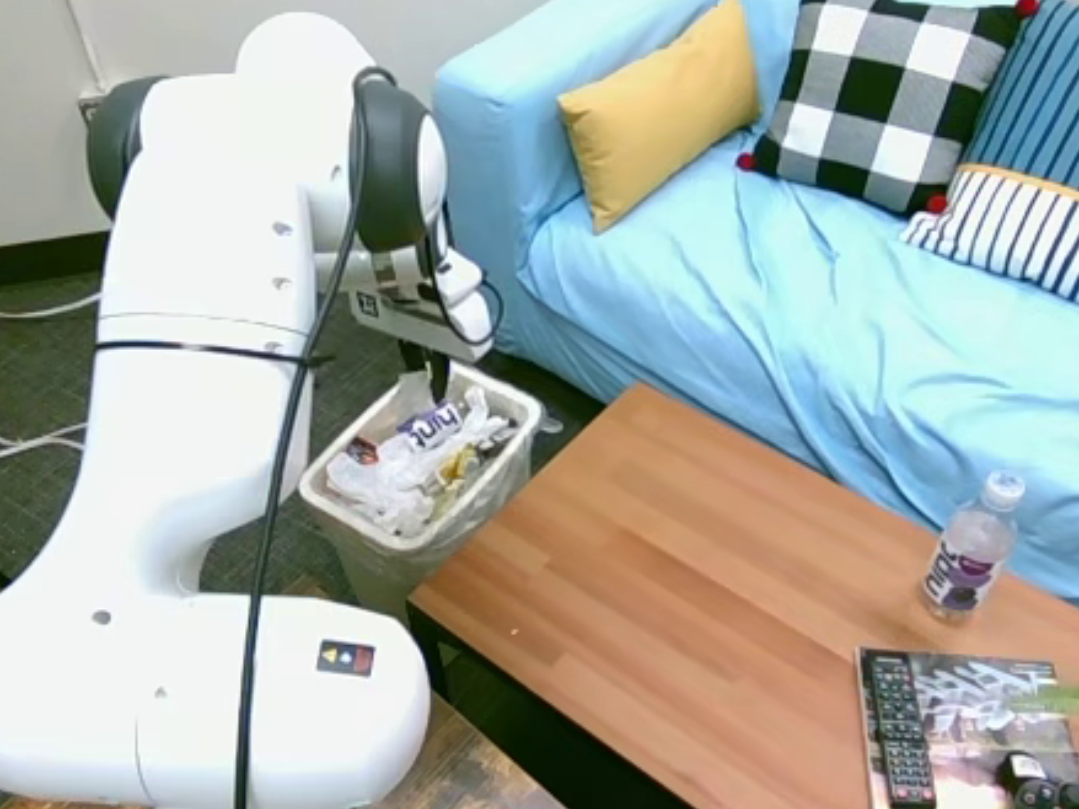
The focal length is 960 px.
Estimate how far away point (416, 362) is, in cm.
120.5
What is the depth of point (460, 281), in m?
1.083
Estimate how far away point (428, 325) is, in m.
1.134
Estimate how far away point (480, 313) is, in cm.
110.7
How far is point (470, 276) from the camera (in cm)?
109.2
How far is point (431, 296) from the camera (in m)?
1.075
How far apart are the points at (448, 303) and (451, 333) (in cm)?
5.5
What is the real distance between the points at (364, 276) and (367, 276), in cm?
0.2
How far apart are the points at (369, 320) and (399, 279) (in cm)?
22.8
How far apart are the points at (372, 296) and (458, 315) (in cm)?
14.8
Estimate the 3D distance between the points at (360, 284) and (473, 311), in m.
0.158
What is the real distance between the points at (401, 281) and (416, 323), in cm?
15.9
